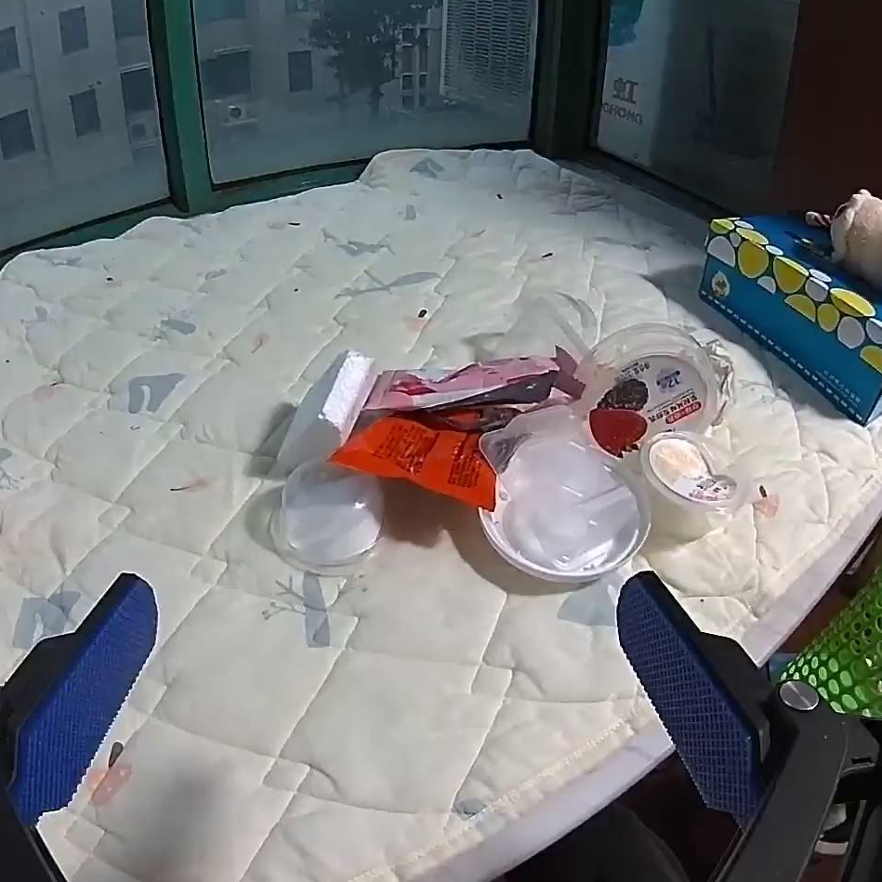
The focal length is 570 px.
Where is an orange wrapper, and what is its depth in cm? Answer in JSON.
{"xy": [417, 450], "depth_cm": 31.3}
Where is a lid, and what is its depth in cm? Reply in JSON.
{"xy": [329, 517], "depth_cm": 29.5}
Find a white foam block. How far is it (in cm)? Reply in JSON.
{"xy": [324, 420], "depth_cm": 30.1}
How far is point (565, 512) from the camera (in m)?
0.30
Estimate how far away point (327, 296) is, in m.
0.50
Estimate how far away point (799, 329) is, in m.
0.39
